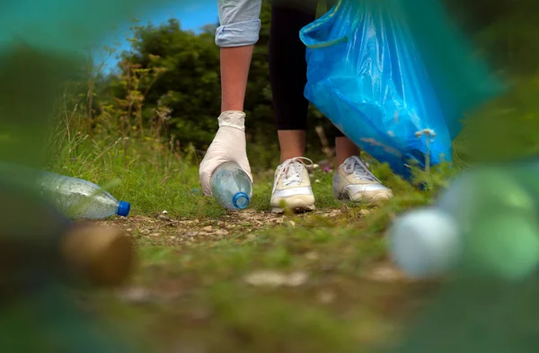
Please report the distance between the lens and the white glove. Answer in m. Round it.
~1.9 m.
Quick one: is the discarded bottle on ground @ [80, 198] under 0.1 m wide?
Yes.
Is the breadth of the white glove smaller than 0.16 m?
Yes.
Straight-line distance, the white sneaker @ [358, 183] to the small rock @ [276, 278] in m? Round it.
~0.9 m.
